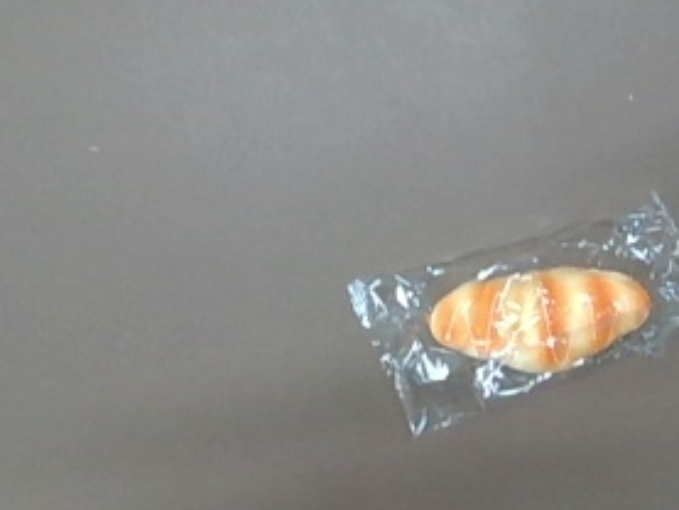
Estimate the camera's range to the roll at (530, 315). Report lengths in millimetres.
595 mm
